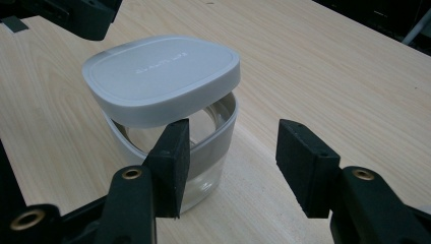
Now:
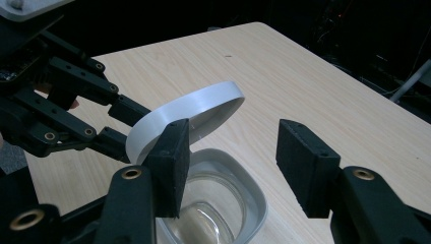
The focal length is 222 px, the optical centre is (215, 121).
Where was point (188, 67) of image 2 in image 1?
[166, 15]
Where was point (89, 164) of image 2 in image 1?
[59, 109]
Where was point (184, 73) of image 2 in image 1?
[162, 21]
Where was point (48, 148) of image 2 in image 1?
moved
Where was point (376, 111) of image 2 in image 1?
[372, 47]
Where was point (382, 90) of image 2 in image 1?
hidden
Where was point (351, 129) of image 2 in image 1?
[344, 65]
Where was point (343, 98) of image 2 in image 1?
[335, 36]
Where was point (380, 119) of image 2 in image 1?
[376, 54]
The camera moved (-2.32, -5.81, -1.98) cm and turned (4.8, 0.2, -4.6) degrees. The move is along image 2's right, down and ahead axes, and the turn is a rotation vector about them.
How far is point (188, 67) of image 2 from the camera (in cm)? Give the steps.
Same point in image 1: (166, 15)
Lens distortion: small
With the camera's turn undone = (166, 15) rotated by (-4.8, -0.2, 4.6) degrees = (175, 33)
Parallax in y = 33 - 67 = -34 px
Pixels from centre = 33 - 121 = -88 px
Depth = (focal length * move down - pixels from centre * move ahead) / parallax = (222 * (-5.81) - (-88) * (-1.98)) / (-34) = (-1289.82 - 174.24) / (-34) = -1464.06 / (-34) = 43.1 cm
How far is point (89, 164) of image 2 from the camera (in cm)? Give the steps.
Same point in image 1: (59, 109)
Lens distortion: small
With the camera's turn undone = (59, 109) rotated by (-4.8, -0.2, 4.6) degrees = (59, 115)
Parallax in y = 115 - 164 = -49 px
Pixels from centre = 115 - 121 = -6 px
Depth = (focal length * move down - pixels from centre * move ahead) / parallax = (222 * (-5.81) - (-6) * (-1.98)) / (-49) = (-1289.82 - 11.88) / (-49) = -1301.7 / (-49) = 26.6 cm
